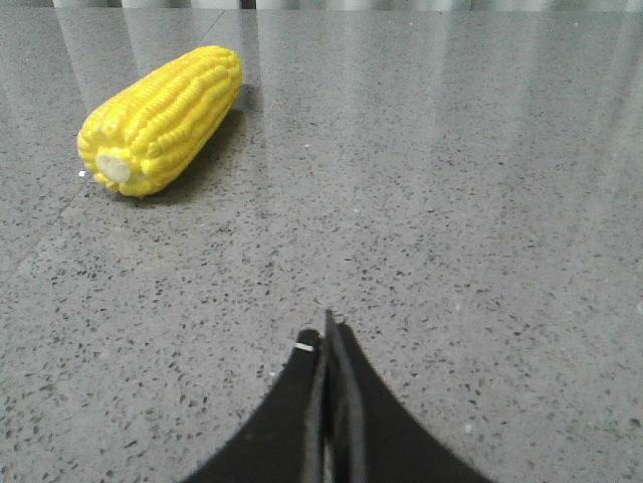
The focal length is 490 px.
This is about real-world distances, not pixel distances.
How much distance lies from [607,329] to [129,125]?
0.22 meters

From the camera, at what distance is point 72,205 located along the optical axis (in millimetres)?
256

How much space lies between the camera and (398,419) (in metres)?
0.08

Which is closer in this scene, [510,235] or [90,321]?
[90,321]

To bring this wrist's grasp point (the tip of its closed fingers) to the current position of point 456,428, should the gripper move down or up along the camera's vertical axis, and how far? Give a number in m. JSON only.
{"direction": "down", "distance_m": 0.029}

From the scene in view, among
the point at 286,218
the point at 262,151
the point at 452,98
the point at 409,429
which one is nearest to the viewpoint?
the point at 409,429

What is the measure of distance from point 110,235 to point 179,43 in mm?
334

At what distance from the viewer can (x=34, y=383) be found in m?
0.17

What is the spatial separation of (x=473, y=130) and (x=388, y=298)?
180mm

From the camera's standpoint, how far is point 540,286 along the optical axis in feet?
0.68

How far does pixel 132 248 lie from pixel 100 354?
63 millimetres

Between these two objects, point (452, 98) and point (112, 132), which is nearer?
point (112, 132)

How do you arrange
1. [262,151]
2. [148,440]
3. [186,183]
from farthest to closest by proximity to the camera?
[262,151] > [186,183] > [148,440]

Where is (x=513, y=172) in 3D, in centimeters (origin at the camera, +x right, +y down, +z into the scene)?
(11.2, -3.3, 28.5)

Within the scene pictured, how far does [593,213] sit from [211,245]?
189mm

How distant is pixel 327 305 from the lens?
19.7 cm

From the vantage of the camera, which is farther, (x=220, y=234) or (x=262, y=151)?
(x=262, y=151)

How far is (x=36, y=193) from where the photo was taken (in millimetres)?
266

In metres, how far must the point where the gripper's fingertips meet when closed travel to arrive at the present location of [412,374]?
0.06

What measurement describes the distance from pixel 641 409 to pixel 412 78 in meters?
0.32

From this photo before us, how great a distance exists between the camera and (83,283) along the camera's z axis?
207mm

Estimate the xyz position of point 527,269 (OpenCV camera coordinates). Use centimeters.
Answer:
(9.1, 1.7, 21.5)

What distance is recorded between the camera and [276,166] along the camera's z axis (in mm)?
292

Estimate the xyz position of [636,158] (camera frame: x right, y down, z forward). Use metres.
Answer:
(0.191, -0.043, 0.300)

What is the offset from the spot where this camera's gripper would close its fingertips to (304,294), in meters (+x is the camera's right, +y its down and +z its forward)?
(-0.008, -0.006, 0.085)

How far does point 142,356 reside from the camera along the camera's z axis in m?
0.17

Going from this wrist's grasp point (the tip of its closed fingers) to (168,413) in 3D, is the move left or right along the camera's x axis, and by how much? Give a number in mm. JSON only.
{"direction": "left", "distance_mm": 50}
